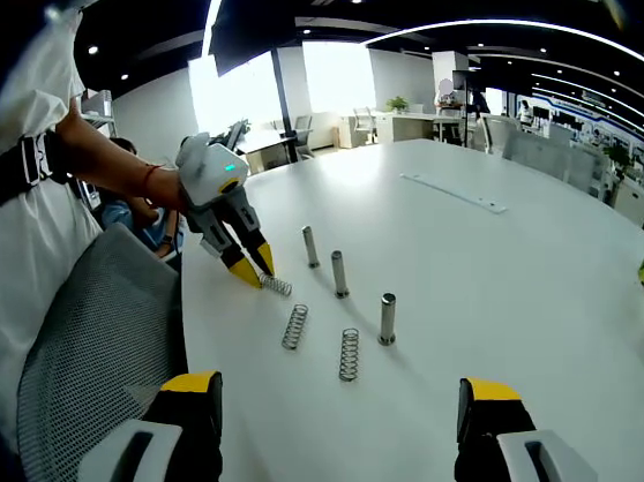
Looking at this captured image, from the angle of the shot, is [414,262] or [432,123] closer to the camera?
[414,262]

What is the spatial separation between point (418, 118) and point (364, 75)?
2.114 metres

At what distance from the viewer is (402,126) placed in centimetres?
365.2

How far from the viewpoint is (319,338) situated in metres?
0.233

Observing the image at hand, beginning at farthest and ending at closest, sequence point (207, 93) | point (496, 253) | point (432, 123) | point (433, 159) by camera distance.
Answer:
point (432, 123)
point (207, 93)
point (433, 159)
point (496, 253)

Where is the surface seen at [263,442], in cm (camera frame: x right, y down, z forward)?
(-5.0, 15.9, 14.4)

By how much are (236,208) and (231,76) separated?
4.437 metres

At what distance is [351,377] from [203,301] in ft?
0.739

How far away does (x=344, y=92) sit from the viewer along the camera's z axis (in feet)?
14.433

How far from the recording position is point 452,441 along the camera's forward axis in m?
0.119

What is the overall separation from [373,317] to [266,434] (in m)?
0.159

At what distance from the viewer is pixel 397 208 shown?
46.5 centimetres

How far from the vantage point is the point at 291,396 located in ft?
0.593

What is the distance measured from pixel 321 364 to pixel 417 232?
0.265 meters

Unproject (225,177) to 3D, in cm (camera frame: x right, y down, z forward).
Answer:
(-10.2, -6.9, 24.1)

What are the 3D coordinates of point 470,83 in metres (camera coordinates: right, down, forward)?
(2.099, -2.382, 2.553)

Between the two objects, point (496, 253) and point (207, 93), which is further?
point (207, 93)

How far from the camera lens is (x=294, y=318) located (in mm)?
256

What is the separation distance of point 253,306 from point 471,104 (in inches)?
173.78

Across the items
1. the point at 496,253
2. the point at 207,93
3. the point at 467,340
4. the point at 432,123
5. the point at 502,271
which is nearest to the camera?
the point at 467,340

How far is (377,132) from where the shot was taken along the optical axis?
4017mm

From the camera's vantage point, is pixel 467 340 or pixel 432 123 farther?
pixel 432 123

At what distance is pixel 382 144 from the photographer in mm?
1069
